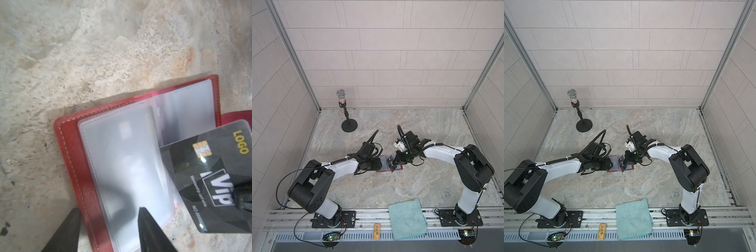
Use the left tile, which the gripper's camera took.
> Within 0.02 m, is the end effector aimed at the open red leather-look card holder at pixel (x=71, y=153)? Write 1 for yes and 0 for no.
0
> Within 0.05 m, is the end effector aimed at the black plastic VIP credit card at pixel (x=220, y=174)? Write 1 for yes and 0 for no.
0
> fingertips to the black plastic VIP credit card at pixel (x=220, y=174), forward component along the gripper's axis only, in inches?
0.5 in
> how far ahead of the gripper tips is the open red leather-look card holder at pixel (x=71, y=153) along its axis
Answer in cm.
1.6 cm
